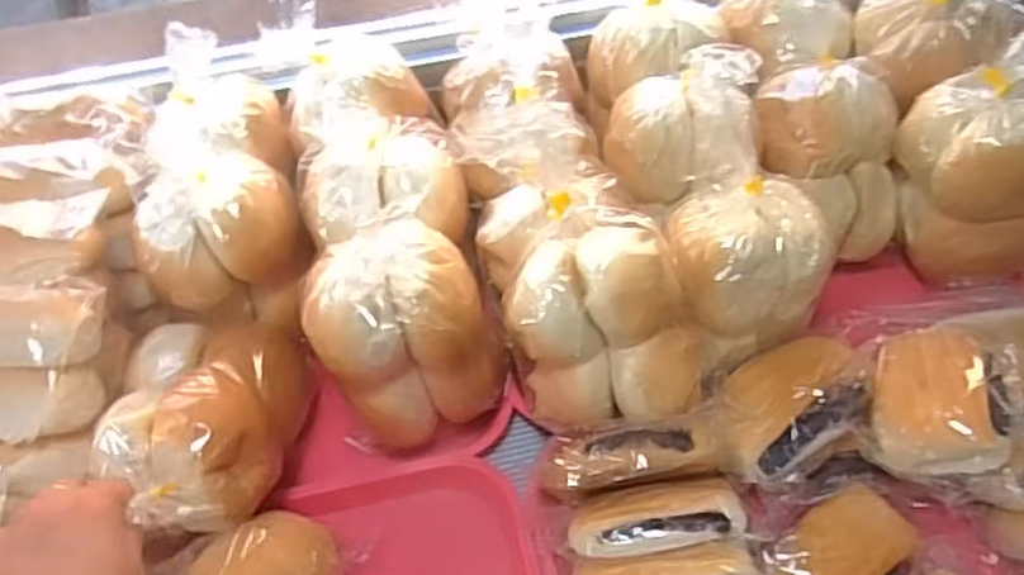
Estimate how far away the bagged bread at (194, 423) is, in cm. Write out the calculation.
Endpoints: (96, 474), (294, 338)
Real size ~ 15.4 cm
Apparent size = sqrt((294 - 96)**2 + (474 - 338)**2) = 240 px
Focal length ~ 860 px
Depth = focal length * real size / apparent size = 860 * 15.4 / 240 = 55.2 cm
